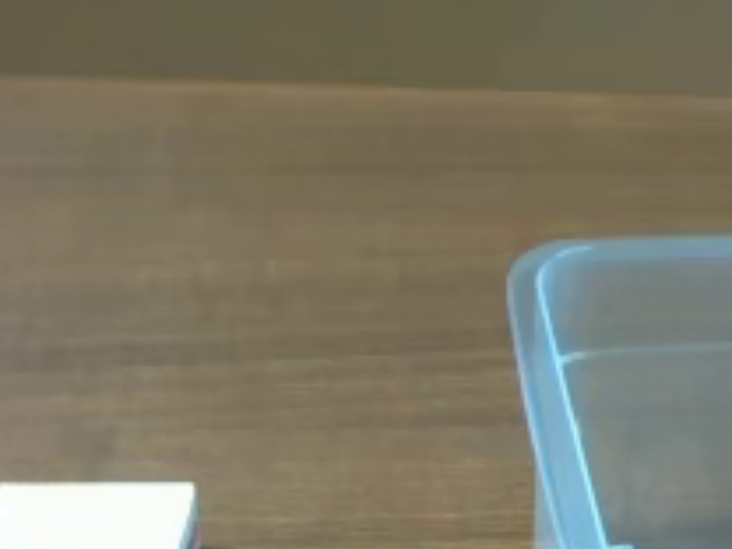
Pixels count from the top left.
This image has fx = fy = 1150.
Prompt: For this image, determine the depth of point (1, 128). (in cm) Reply in plain English.
Response: The distance from the camera to point (1, 128) is 57.7 cm.

Prompt: How far are point (557, 100) and point (174, 15) from each other? (in cm) Reply in plain English.
Response: The Euclidean distance from point (557, 100) to point (174, 15) measures 20.0 cm.

Prompt: Where along the depth axis is point (494, 156), counting from the camera? (in cm) Reply in plain English.
Response: Point (494, 156) lies at roughly 54.9 cm from the camera.

Prompt: How far is point (174, 15) from me, looking through this camera? (in cm) Reply in plain English.
Response: In camera coordinates, point (174, 15) has a depth of 60.5 cm.

Prompt: Under 28 cm from the camera, point (283, 300)? Reply YES or NO.
Response: NO

Prompt: distance between point (248, 469) and point (283, 300)? (in cm) Reply in plain English.
Response: The Euclidean distance from point (248, 469) to point (283, 300) measures 9.4 cm.

Prompt: What's the distance between point (494, 156) and point (1, 128)? (in cm) Reply in plain English.
Response: Going straight from point (494, 156) to point (1, 128) covers 22.9 cm.

Prompt: Can you tell how far point (621, 392) is from the camera? (in cm) Reply in plain English.
Response: Judging by eye, point (621, 392) is 30.6 cm from the camera.

